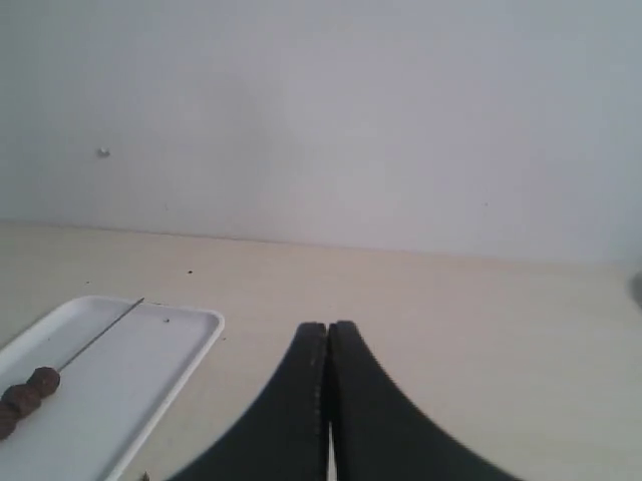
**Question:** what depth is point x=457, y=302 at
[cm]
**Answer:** 58.0

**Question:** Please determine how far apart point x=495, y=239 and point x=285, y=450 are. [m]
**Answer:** 0.654

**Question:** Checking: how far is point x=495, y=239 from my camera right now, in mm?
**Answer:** 675

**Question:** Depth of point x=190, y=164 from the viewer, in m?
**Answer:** 0.690

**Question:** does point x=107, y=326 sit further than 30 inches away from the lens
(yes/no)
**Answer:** No

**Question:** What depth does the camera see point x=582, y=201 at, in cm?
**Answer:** 63.5

